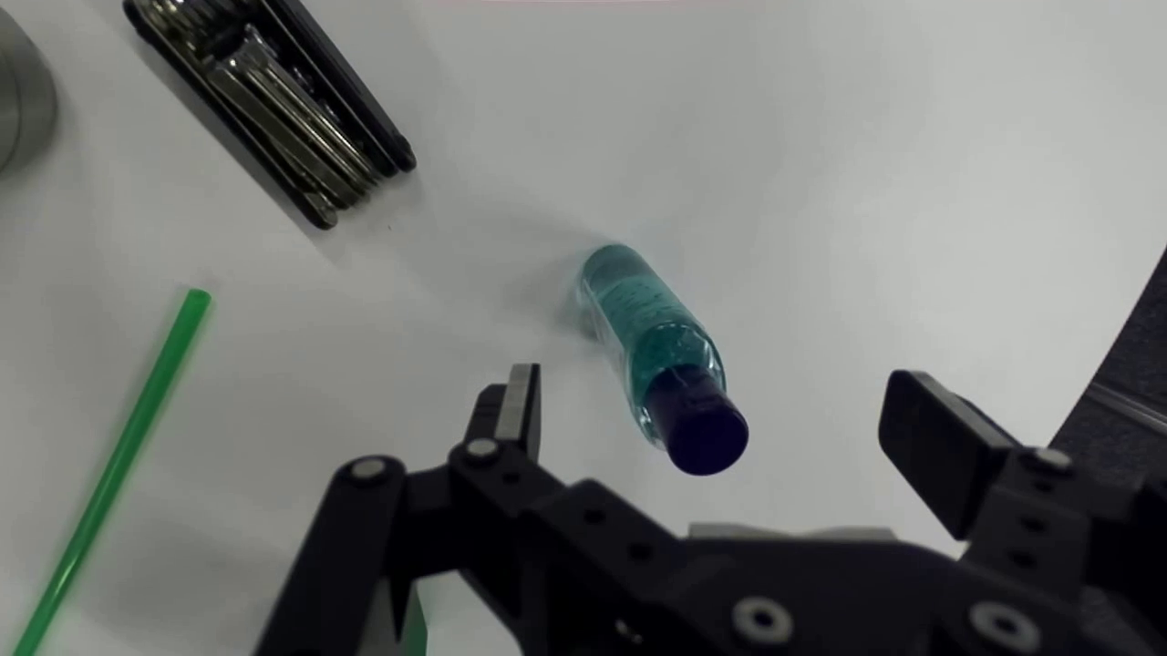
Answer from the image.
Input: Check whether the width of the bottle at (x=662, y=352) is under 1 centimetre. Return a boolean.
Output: false
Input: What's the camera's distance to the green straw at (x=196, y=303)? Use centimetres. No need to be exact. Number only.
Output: 25
